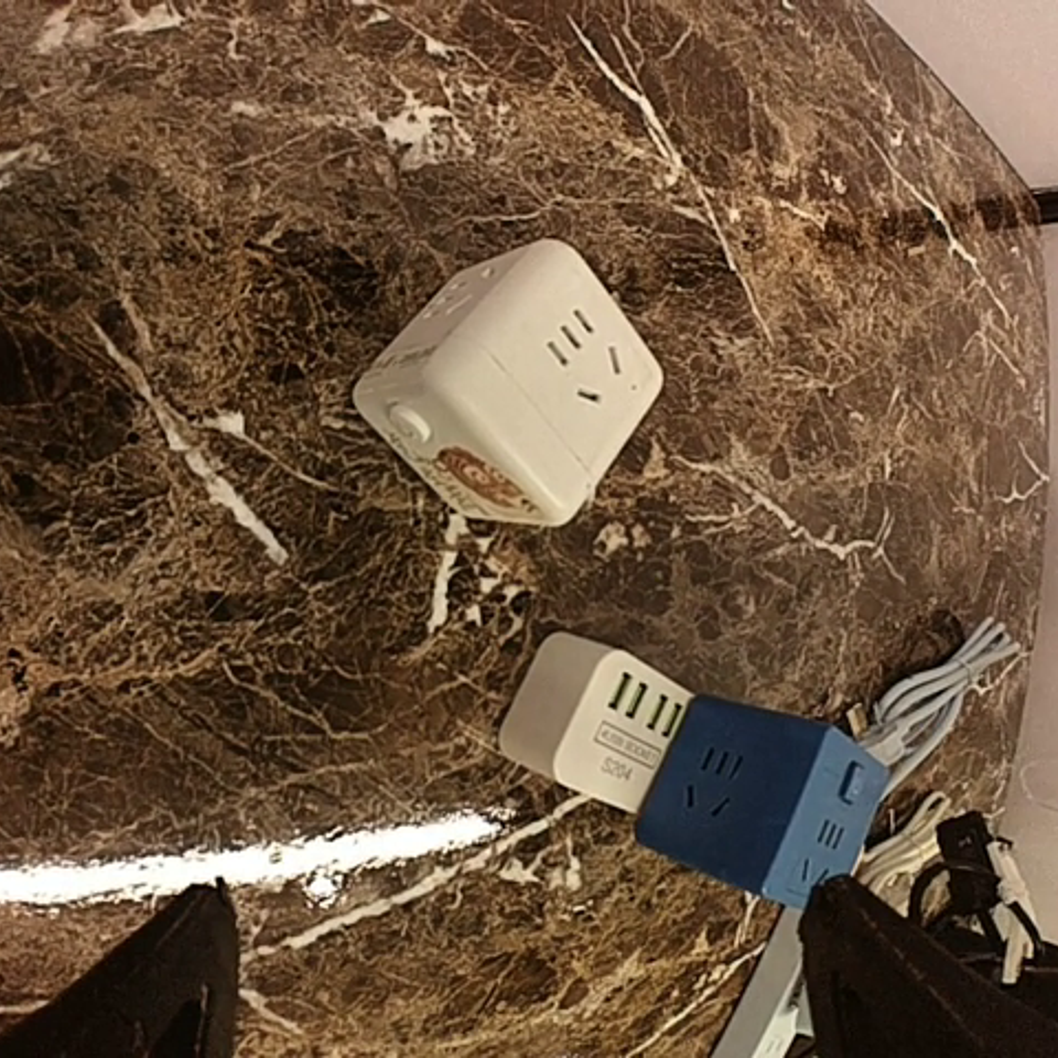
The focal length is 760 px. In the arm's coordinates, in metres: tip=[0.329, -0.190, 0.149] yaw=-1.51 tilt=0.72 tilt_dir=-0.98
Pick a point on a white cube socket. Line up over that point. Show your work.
White cube socket: at (510, 386)
Where the gripper would land: (238, 699)
Error right in the picture ~ 0.055 m
Error up in the picture ~ 0.082 m
Picture right, in the arm's axes = (cos(yaw), sin(yaw)) = (cos(-1.51), sin(-1.51)) = (0.061, -0.998)
Picture up, in the arm's axes = (-sin(yaw), cos(yaw)) = (0.998, 0.061)
Move = error right * picture right + error up * picture up = 0.055 * (0.061, -0.998) + 0.082 * (0.998, 0.061) = (0.085, -0.050) m
Target = tip + move = (0.329, -0.190) + (0.085, -0.050) = (0.414, -0.240) m
Length of the move = sqrt(0.085**2 + (-0.050)**2) = 0.099 m
Lined up already (within 0.02 m)? 0.099 >= 0.02, so no
